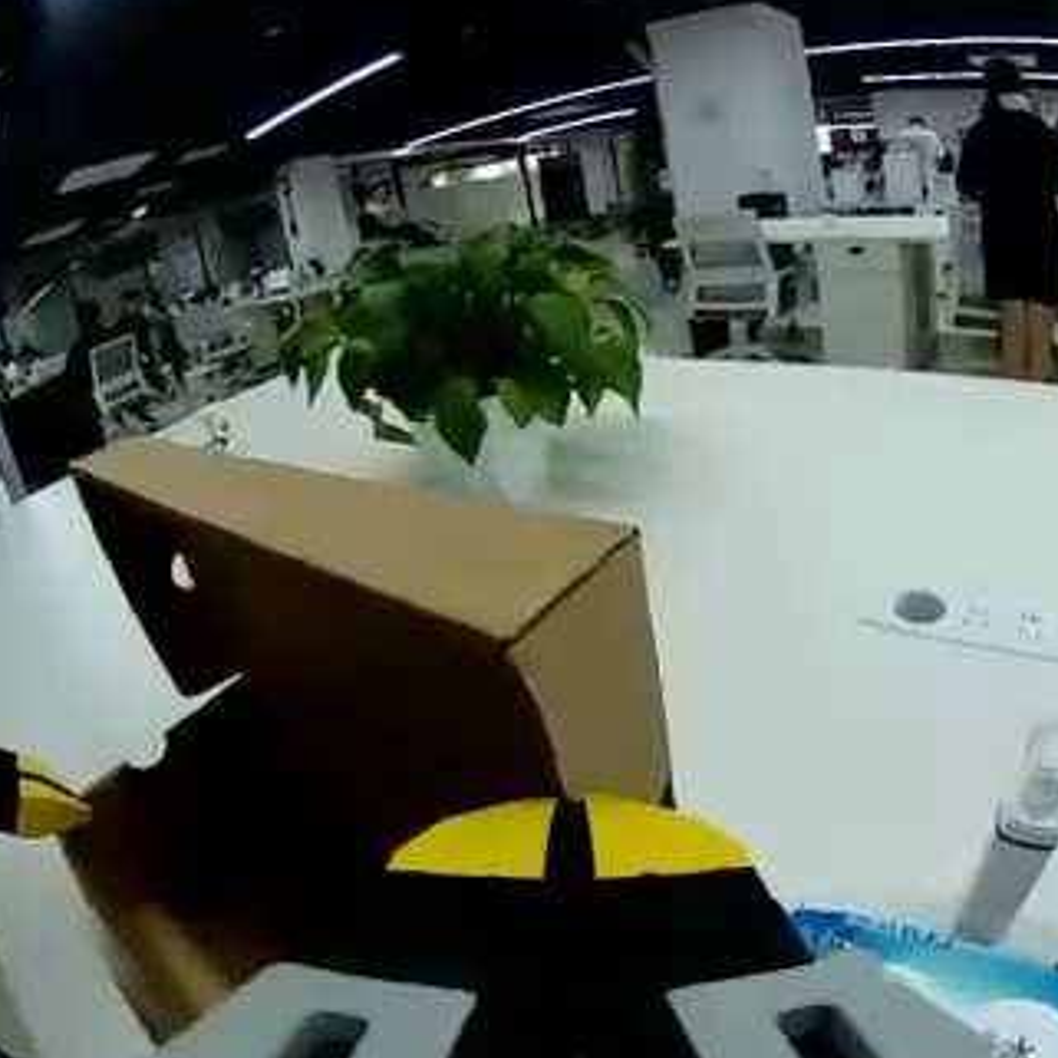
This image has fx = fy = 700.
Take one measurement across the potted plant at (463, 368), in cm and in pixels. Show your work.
Physical size ≈ 25.3 cm
Endpoints: (422, 447), (538, 229)
Apparent size = √((538 - 422)² + (447 - 229)²) = 247 px
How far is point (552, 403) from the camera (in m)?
0.668
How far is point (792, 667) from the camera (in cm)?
43.5
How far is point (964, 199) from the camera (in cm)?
219.1
